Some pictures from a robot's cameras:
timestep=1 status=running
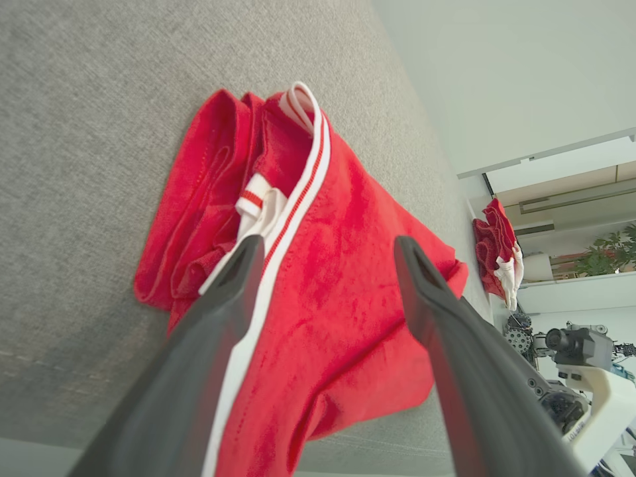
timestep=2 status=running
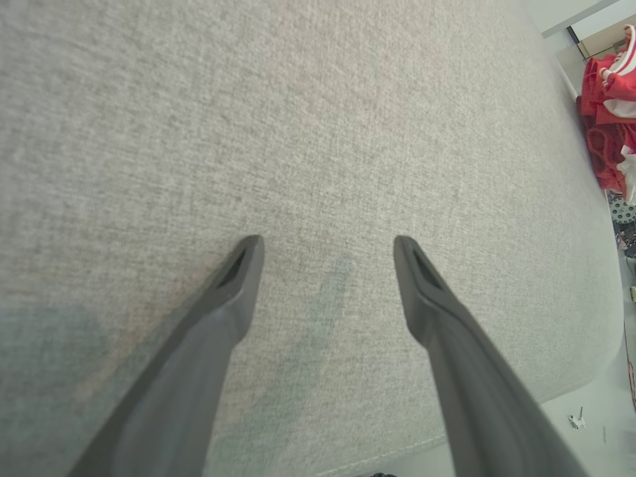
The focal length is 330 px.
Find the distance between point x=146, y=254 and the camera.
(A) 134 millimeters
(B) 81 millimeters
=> (B) 81 millimeters
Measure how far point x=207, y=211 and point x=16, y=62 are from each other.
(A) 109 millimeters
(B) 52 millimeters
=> (B) 52 millimeters
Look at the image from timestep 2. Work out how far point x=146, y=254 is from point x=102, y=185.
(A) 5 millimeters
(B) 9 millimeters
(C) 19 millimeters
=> (C) 19 millimeters
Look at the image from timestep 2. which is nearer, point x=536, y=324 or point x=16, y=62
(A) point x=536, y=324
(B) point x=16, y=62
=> (B) point x=16, y=62
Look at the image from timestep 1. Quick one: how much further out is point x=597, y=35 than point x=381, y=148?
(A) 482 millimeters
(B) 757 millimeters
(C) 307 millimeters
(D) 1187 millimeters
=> (C) 307 millimeters
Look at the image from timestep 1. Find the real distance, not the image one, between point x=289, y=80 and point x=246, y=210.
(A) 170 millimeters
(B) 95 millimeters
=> (B) 95 millimeters
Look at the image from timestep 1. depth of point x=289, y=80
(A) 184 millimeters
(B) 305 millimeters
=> (A) 184 millimeters
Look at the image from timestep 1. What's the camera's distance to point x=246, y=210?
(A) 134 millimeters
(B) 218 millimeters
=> (A) 134 millimeters
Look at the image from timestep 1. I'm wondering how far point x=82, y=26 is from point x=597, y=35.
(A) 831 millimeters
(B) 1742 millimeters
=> (A) 831 millimeters
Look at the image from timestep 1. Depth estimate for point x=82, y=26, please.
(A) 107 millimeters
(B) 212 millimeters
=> (A) 107 millimeters
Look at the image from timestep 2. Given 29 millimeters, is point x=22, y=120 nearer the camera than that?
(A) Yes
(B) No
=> (B) No
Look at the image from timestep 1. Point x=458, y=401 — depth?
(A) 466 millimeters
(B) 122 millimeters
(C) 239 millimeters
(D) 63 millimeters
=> (D) 63 millimeters
